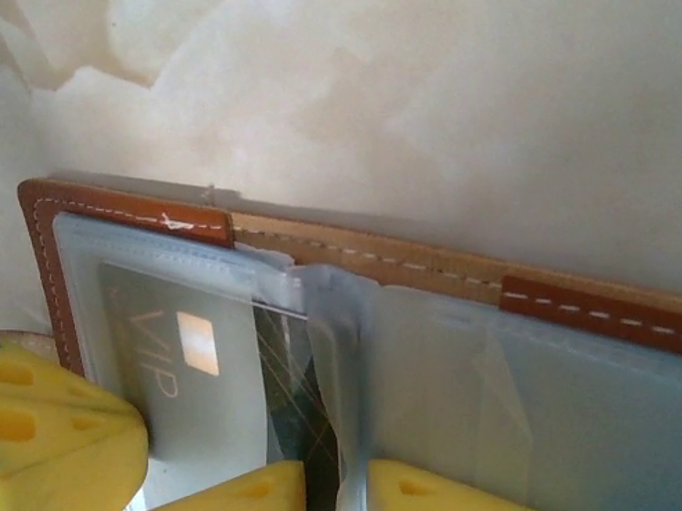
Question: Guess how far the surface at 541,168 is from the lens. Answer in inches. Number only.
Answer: 2.5

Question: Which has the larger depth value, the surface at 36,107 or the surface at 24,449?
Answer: surface at 36,107

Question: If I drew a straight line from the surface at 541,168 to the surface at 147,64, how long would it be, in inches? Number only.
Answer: 2.5

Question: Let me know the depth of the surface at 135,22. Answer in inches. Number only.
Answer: 3.4

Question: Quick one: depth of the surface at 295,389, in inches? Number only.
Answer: 3.5

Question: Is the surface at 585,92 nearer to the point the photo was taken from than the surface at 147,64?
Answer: yes

